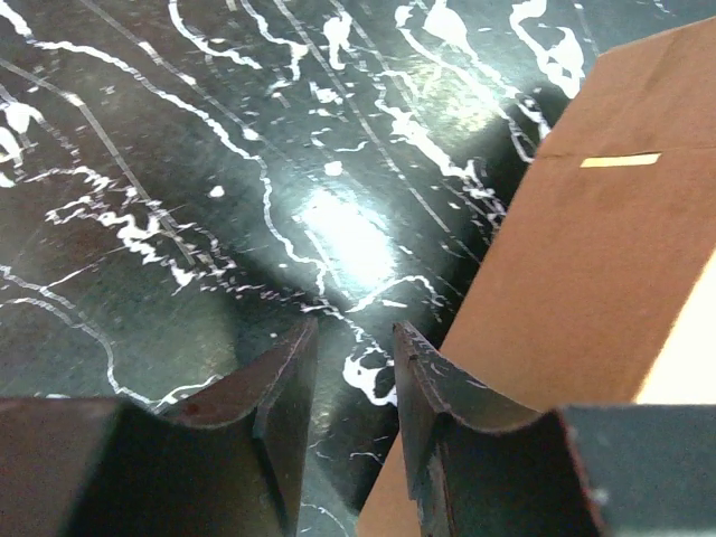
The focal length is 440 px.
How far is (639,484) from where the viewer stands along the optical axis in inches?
1.21

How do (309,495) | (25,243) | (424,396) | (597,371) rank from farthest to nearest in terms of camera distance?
(309,495) → (25,243) → (597,371) → (424,396)

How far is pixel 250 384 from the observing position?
0.088 m

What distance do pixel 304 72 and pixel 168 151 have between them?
6.4 cm

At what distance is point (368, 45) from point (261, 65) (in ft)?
0.150

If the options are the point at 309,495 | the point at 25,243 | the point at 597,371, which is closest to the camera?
the point at 597,371

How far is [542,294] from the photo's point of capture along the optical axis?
0.472 ft

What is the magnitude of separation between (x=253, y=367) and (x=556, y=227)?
0.367 ft

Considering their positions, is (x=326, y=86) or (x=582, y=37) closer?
(x=326, y=86)

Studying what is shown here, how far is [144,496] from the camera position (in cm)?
4.2

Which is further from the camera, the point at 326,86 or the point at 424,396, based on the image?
the point at 326,86

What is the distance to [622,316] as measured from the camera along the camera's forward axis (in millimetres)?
114

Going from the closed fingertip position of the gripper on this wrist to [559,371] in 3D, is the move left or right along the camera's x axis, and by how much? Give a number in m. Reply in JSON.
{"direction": "right", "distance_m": 0.060}

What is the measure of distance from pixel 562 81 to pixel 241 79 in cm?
14.6

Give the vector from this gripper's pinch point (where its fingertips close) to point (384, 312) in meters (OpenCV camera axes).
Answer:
(0.013, -0.001, 0.046)

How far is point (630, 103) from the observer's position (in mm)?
145

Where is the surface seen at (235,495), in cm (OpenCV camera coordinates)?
(-1.8, 3.2, 6.3)

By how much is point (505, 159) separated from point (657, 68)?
0.222 feet

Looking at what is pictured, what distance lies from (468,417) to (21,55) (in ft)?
0.637

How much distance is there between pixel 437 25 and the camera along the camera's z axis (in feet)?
0.616

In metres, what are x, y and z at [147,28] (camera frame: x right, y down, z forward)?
(-0.081, -0.093, 0.164)

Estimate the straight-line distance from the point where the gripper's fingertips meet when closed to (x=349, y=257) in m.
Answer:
0.048

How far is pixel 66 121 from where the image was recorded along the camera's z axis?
0.162 meters

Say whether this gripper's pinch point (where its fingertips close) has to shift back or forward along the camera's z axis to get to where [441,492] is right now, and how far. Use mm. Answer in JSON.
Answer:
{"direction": "back", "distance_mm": 72}

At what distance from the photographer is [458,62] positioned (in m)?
0.191

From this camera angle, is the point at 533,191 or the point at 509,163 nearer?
the point at 533,191

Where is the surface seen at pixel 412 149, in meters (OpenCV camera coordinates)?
(0.023, -0.054, 0.191)
